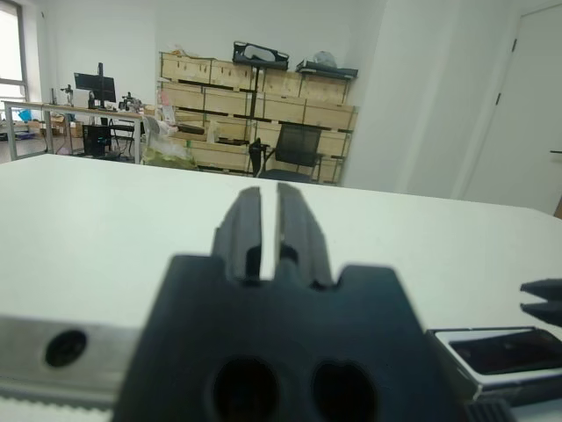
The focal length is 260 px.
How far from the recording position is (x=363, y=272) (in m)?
0.062

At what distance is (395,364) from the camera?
0.143ft

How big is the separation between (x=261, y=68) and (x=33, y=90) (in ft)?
11.116

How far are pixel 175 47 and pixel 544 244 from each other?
3395 millimetres

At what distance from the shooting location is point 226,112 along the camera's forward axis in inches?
116.47

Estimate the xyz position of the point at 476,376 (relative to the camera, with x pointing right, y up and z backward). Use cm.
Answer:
(13.0, -10.2, -15.7)

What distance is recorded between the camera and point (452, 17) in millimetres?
2047

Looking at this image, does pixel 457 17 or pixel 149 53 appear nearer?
pixel 457 17

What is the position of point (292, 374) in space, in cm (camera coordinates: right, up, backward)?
(0.4, -2.5, -4.1)

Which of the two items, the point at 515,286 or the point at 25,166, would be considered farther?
the point at 25,166

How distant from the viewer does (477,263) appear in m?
0.355

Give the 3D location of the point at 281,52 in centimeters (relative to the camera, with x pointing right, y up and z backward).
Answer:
(14.8, 177.3, -285.6)

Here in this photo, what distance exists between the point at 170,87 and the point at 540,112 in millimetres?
3248

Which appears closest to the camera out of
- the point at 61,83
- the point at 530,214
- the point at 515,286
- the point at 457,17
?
the point at 515,286

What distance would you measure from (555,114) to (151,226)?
2414mm

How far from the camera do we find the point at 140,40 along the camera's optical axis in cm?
344.4

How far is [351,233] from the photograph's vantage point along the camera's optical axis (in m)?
0.407

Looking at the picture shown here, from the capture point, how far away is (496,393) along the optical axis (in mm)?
151

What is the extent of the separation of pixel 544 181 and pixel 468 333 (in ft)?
7.057

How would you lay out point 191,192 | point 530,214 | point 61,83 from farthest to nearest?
point 61,83
point 530,214
point 191,192

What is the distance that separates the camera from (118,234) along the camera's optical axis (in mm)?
309

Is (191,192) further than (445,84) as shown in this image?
No

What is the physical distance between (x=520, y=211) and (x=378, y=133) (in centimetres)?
202.5
